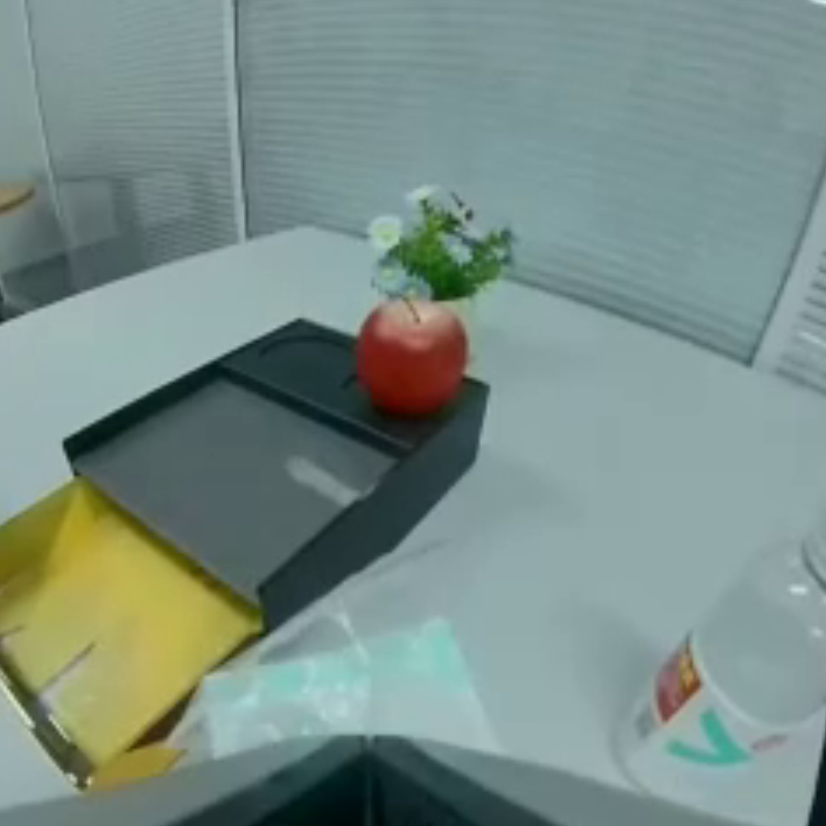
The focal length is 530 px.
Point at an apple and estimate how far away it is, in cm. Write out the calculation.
Position in the image: (414, 348)
Opposite edges: (411, 299), (411, 414)
Size in the image = 414 - 299 = 115 px
Actual size ≈ 8.0 cm
Distance = focal length · actual size / size in the image = 530 · 8.0 / 115 = 36.9 cm
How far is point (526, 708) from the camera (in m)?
0.29
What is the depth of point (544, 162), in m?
0.73
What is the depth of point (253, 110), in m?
1.00
